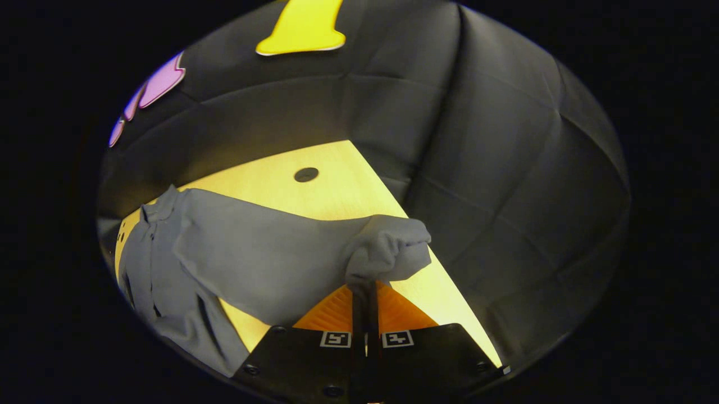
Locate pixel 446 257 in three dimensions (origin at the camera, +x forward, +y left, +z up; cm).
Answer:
(49.0, -26.2, -17.6)

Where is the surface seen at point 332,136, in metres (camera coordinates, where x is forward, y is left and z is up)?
(0.438, 0.075, 0.210)

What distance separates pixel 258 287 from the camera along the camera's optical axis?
6.47 inches

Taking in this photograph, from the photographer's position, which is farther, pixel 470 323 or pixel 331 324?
pixel 470 323

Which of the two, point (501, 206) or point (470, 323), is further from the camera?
point (501, 206)

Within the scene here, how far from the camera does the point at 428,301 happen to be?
0.178 metres

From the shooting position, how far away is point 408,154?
1.542 feet

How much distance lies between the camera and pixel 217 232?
0.200 metres

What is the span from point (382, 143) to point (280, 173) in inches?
10.84

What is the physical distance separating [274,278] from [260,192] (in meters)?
0.215

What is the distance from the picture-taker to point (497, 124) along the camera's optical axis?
0.841 feet

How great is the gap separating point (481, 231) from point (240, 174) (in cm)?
62.9

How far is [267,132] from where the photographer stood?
34.8cm

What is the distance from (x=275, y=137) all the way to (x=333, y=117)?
150 millimetres

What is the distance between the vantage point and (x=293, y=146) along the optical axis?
42.3cm

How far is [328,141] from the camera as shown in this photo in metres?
0.449

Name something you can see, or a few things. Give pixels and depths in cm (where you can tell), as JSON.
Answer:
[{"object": "bunched cuff", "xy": [390, 252]}, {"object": "sleeve", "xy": [269, 252], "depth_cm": 19.7}, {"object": "table", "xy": [337, 179], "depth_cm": 34.2}]

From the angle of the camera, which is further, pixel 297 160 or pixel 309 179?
pixel 297 160
